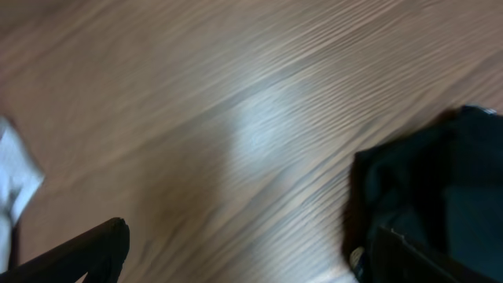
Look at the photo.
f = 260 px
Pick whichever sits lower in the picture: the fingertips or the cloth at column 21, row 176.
the fingertips
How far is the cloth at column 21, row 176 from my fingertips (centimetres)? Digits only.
26.4
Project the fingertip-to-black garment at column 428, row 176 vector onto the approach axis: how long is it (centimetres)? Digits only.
11.6
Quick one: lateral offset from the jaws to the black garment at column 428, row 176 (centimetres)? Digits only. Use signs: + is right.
15.6
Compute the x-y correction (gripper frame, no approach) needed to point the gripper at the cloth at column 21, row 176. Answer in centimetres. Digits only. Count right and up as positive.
-22.0, -6.4
